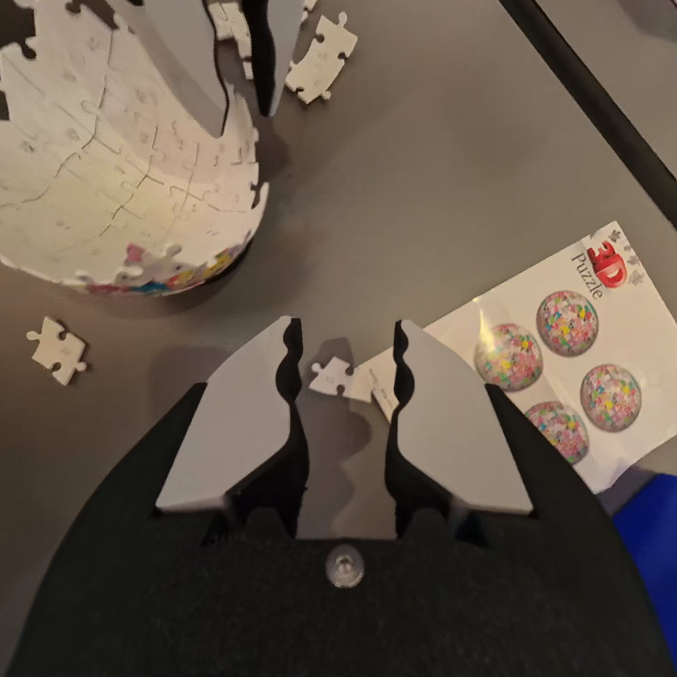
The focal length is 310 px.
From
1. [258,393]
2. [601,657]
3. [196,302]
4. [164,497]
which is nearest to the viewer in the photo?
[601,657]

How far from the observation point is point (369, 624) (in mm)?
42

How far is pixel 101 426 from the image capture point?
19.8cm

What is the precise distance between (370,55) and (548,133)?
13.7 cm

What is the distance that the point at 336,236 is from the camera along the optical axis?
0.213 m

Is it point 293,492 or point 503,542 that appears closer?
point 503,542

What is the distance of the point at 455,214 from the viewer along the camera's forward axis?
0.216 metres

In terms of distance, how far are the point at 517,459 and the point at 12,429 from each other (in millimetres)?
273

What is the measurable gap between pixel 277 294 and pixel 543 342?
7.16 inches

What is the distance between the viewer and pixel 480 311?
0.690ft

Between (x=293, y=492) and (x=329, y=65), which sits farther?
(x=329, y=65)

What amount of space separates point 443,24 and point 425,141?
87mm

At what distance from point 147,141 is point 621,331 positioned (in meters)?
0.329

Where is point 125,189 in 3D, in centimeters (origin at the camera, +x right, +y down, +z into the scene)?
(-12.8, -8.9, 19.6)

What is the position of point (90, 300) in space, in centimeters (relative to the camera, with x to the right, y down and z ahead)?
(-15.6, -2.3, 20.5)

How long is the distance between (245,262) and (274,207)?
0.137 ft

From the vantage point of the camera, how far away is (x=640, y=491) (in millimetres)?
202

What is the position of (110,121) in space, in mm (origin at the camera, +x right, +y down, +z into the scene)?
(-127, -121, 184)

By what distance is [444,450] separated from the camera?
71 mm

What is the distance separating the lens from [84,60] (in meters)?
0.164

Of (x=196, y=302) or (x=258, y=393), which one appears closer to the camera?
(x=258, y=393)

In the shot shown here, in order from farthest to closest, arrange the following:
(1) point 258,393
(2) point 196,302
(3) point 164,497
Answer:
(2) point 196,302
(1) point 258,393
(3) point 164,497

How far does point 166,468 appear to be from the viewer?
0.068m
